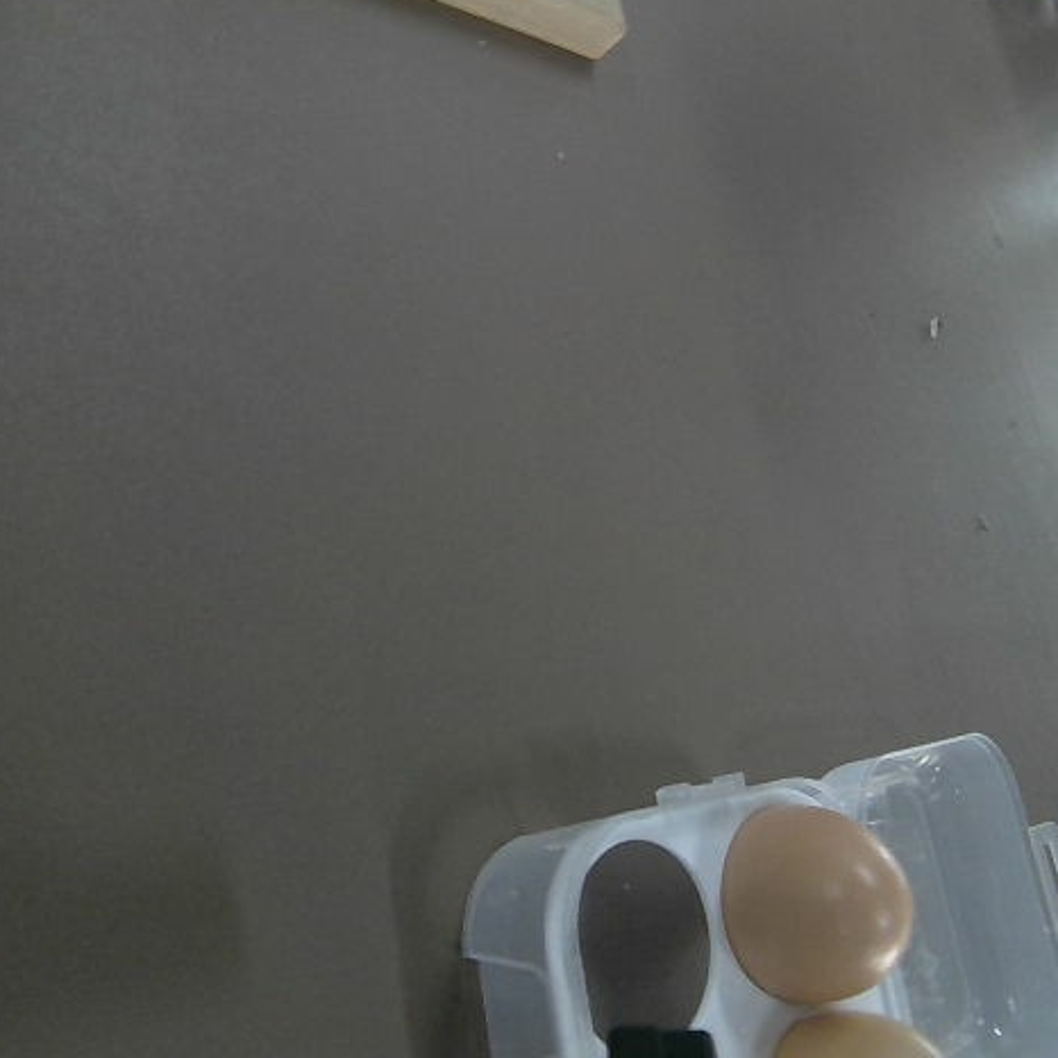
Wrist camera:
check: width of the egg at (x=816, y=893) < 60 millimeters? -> Yes.
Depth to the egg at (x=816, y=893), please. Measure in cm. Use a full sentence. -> From where the picture was taken, the egg at (x=816, y=893) is about 22.5 centimeters away.
